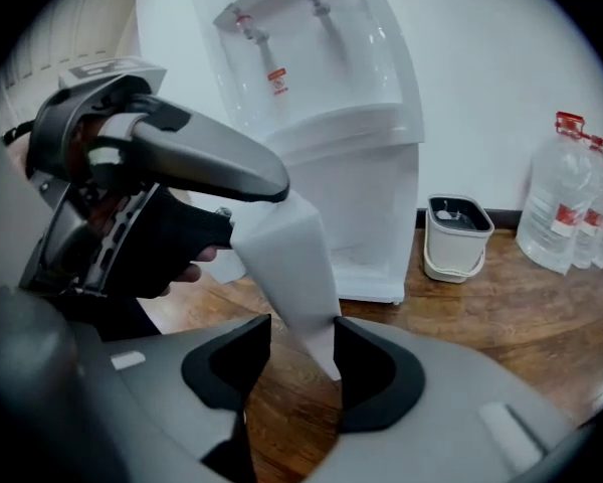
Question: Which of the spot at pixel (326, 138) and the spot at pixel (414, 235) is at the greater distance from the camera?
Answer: The spot at pixel (414, 235) is the farther one.

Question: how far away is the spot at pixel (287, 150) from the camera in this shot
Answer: 8.4 in from the camera.

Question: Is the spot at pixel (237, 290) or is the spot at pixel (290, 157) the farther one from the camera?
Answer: The spot at pixel (237, 290).

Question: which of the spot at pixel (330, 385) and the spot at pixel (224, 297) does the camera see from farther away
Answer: My answer is the spot at pixel (224, 297).

